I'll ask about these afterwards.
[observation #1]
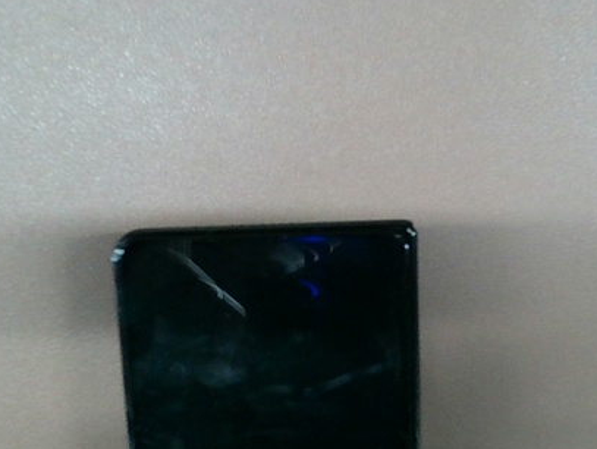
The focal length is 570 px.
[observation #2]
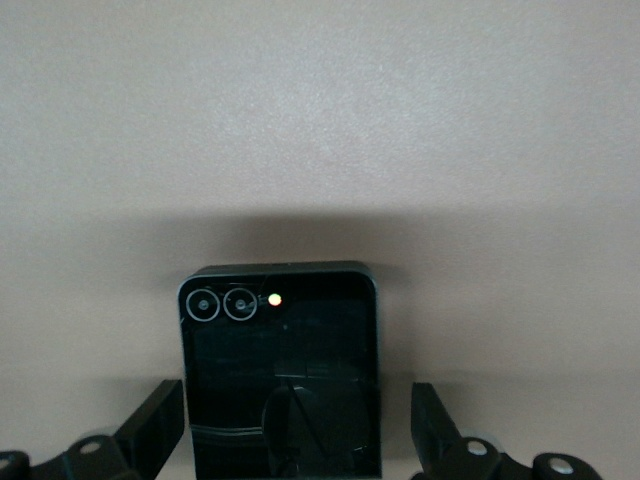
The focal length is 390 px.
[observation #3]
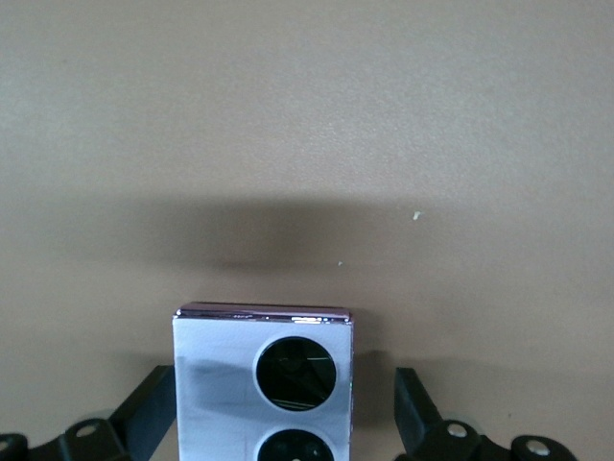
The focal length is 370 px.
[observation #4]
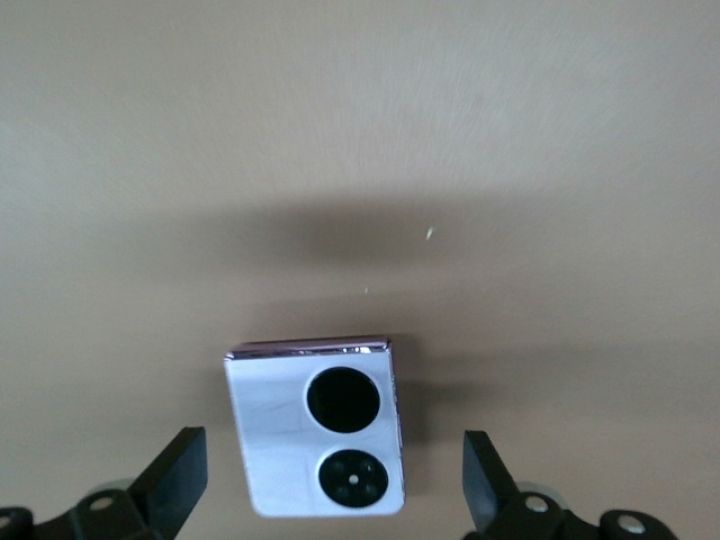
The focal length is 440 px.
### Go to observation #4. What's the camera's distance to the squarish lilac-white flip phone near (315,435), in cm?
19.6 cm

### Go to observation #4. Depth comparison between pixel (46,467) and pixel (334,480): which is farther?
pixel (46,467)

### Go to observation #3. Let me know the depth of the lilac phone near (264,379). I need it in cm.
15.1 cm

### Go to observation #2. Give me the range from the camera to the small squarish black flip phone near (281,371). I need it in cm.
13.5 cm

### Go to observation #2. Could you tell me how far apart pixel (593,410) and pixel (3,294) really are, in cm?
24.1 cm

